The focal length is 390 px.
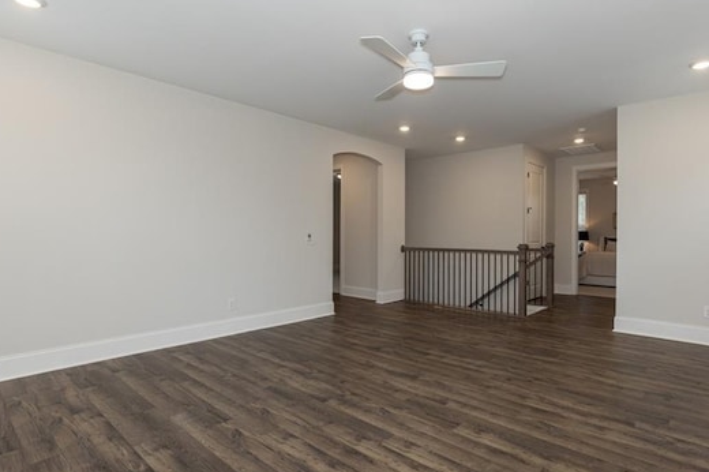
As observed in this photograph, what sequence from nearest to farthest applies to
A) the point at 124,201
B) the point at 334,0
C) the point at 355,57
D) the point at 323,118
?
the point at 334,0 < the point at 355,57 < the point at 124,201 < the point at 323,118

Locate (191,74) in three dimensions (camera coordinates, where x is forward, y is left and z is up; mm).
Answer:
(3922, 1558, 1563)

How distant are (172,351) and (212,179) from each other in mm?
1885

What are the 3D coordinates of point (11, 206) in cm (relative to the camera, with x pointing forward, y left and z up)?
(344, 279, 24)

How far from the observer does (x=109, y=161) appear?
12.9 ft

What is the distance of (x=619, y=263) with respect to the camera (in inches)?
179

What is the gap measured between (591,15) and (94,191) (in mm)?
4361

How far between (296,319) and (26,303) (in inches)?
109

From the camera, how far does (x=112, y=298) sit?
12.9 feet

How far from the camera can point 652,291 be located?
171 inches

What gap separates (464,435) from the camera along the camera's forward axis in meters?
2.26

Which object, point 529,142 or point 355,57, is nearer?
point 355,57

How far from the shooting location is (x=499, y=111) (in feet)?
15.7

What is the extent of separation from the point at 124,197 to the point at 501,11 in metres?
3.70

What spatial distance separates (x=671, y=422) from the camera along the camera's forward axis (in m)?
2.36

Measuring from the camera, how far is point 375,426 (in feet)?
7.96

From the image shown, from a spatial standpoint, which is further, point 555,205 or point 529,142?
point 555,205

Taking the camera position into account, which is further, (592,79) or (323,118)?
(323,118)

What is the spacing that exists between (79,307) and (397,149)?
509cm

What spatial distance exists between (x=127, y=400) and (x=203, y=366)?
0.76 meters

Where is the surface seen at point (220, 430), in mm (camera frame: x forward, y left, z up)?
(2446, 803, -1175)

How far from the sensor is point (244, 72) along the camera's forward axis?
12.6 feet

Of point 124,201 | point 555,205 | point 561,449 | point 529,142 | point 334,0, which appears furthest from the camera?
point 555,205
